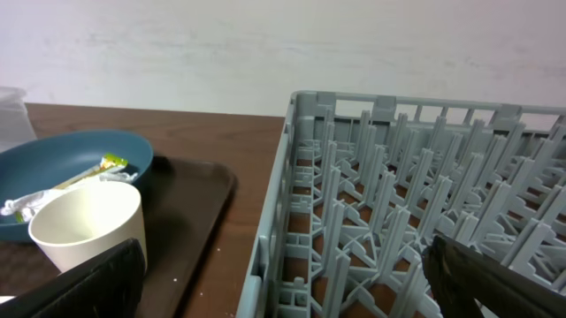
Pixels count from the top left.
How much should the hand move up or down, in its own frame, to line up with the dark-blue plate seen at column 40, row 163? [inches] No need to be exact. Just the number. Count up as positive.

-4

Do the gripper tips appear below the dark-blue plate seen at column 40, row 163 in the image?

yes

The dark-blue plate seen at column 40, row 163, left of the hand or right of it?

left

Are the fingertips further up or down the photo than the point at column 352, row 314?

up

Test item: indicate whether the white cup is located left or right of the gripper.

left

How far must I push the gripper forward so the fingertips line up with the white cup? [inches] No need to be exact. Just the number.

5

